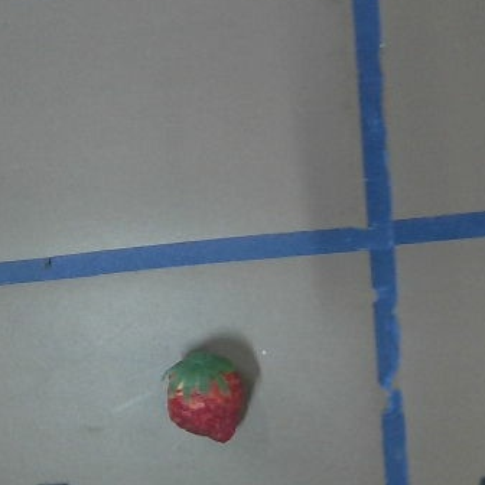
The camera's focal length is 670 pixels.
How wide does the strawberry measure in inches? 1.2 inches
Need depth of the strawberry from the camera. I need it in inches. 10.4 inches
